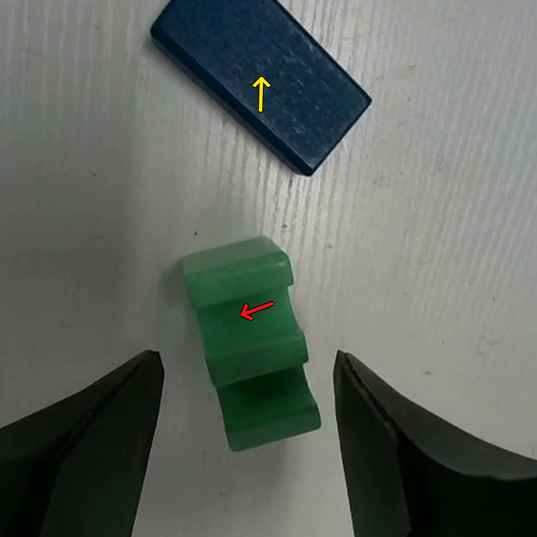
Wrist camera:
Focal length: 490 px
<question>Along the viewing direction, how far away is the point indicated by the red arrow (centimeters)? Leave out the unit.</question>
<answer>14.5</answer>
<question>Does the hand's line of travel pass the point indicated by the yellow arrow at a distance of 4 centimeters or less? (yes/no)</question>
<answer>no</answer>
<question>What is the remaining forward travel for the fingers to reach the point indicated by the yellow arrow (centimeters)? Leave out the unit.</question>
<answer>5.5</answer>
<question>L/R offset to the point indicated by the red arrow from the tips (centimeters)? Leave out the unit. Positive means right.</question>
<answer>-0.1</answer>
